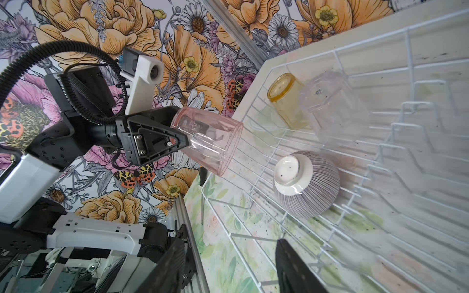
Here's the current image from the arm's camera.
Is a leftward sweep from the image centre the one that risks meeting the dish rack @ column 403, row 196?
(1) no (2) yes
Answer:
1
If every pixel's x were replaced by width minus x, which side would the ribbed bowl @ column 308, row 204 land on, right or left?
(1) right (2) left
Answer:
2
